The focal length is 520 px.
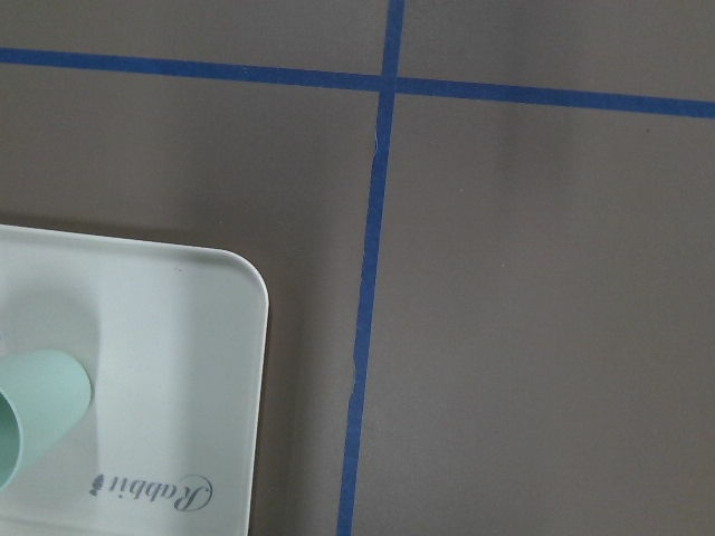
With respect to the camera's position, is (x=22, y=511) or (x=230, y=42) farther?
(x=22, y=511)

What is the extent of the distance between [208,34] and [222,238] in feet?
0.439

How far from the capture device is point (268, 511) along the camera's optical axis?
0.363 metres

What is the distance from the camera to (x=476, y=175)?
33.3 centimetres

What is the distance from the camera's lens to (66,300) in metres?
0.356

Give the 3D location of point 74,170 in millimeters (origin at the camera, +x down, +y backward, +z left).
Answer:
(-65, -351, 193)

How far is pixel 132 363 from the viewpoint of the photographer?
1.172 ft

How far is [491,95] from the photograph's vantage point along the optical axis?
0.328 m

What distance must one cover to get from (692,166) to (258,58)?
0.285 m

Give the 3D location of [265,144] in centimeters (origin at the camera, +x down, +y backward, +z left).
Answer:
(-8.0, -34.1, 6.1)

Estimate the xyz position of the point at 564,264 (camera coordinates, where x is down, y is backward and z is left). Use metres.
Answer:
(-0.001, -0.335, -0.134)

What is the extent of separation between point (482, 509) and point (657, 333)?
6.55 inches

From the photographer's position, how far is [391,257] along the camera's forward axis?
34.2cm

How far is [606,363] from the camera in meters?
0.339

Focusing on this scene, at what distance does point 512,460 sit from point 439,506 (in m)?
0.059

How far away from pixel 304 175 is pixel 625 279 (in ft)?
0.719

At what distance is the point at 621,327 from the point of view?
1.102ft

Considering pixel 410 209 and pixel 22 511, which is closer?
pixel 410 209

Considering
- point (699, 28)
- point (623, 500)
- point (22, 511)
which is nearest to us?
point (699, 28)

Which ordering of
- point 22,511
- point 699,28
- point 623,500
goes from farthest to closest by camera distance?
1. point 22,511
2. point 623,500
3. point 699,28

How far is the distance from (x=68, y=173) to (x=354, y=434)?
10.45 inches

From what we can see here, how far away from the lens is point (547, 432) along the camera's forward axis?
34.6 cm

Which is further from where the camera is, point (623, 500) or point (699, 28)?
point (623, 500)
